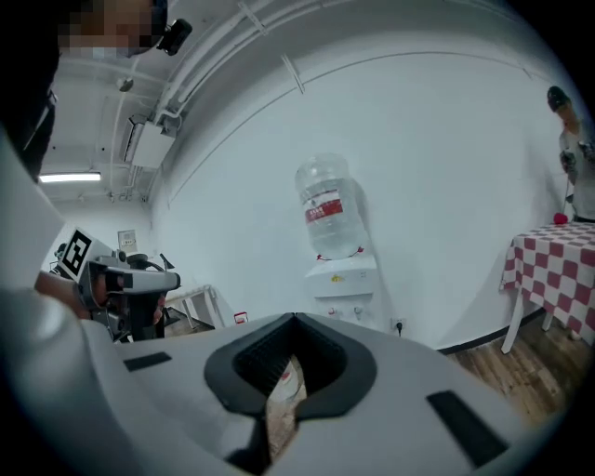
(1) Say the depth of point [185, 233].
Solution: Approximately 152.6 cm.
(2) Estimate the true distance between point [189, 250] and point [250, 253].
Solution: Around 111.9 cm, point to point.
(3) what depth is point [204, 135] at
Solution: That's 118.3 cm.
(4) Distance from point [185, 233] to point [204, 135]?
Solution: ~121.6 cm
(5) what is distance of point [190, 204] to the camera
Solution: That's 140.4 cm.
